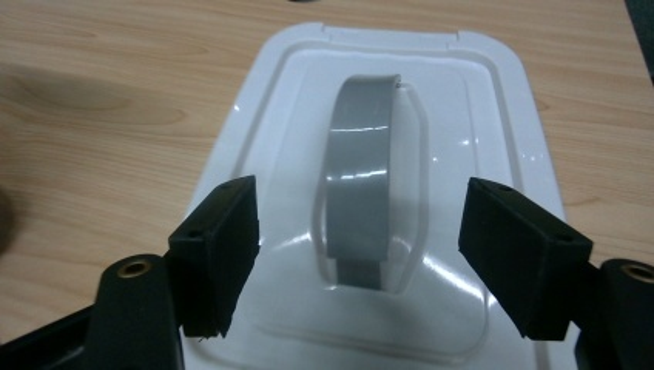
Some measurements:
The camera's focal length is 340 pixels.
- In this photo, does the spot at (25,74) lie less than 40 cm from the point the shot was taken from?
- yep
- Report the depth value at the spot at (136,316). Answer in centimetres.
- 5.3 cm
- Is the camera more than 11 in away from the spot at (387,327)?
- nope
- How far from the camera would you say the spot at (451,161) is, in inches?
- 7.1 in
